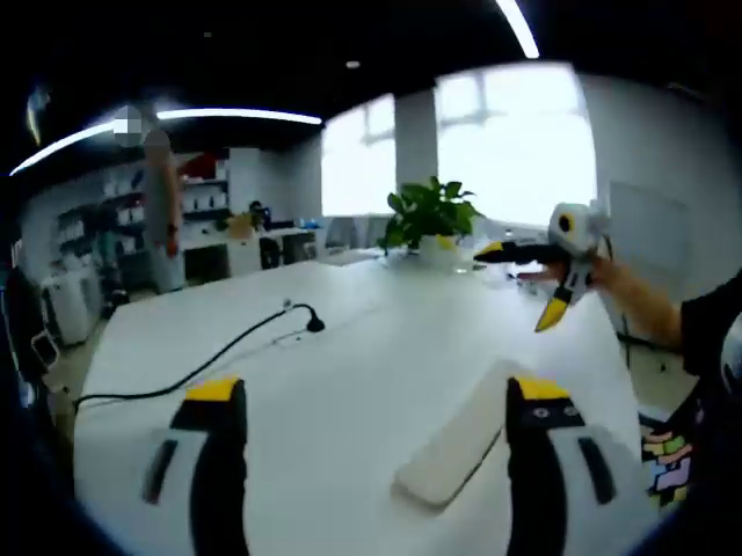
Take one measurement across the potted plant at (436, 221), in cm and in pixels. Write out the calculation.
True size ≈ 36.1 cm
Edge pixels: (390, 208), (471, 231)
Size in the image = √((471 - 390)² + (231 - 208)²) = 84 px
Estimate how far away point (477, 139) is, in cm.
217.8
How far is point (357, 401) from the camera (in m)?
0.281
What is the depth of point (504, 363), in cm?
34.0
